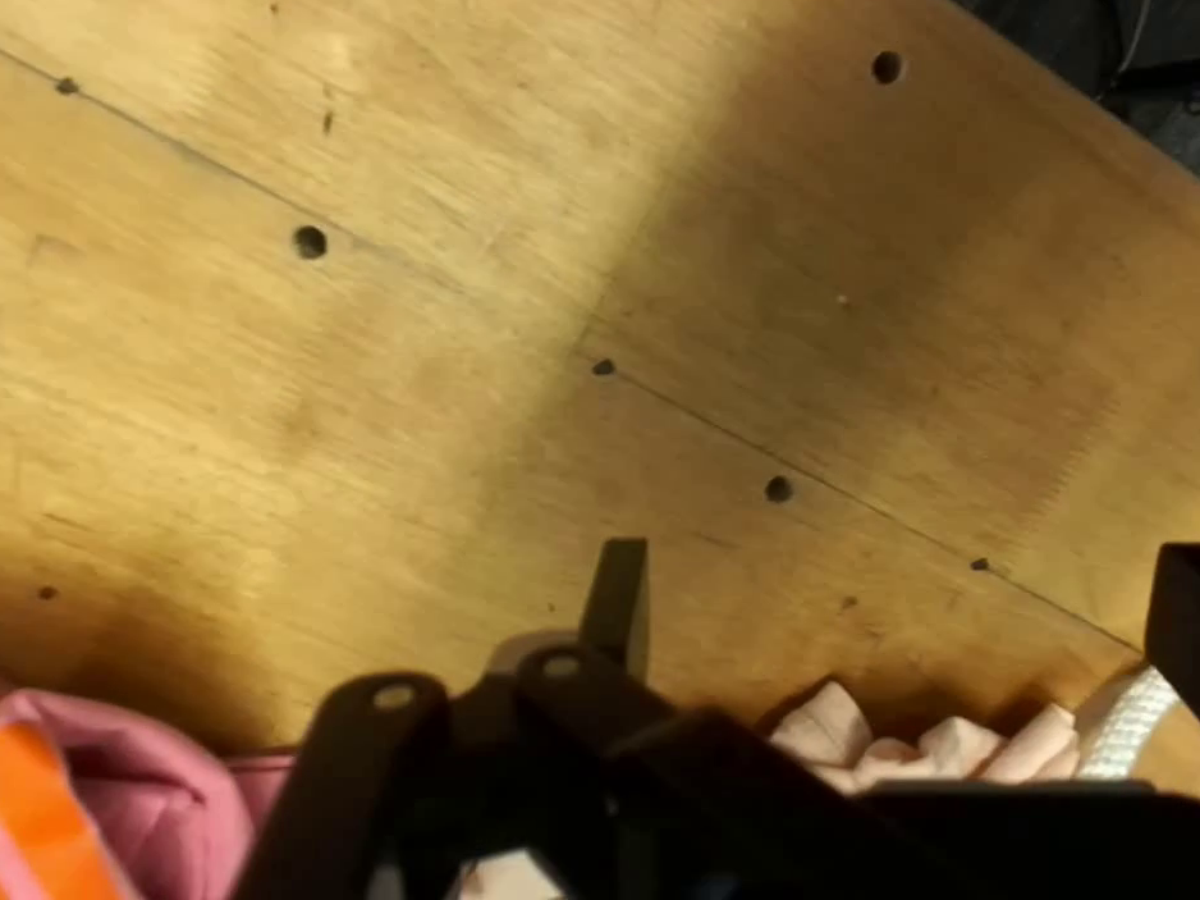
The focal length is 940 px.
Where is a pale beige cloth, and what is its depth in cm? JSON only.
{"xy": [962, 754], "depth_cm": 31.9}
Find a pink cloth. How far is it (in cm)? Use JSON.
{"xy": [178, 808], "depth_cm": 27.0}
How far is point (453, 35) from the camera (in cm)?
25.8
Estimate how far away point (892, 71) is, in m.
0.277
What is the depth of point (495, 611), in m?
0.307
